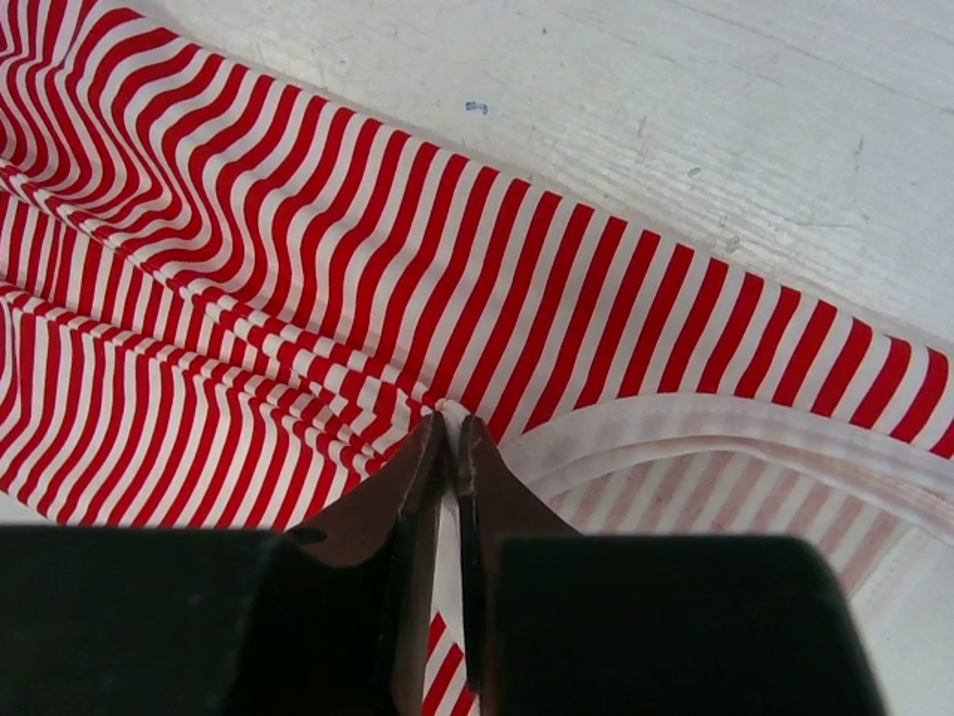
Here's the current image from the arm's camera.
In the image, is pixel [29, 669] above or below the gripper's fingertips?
below
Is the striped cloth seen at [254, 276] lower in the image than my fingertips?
no
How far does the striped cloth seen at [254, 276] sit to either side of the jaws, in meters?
0.068 m left
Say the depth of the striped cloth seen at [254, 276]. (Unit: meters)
0.194 m
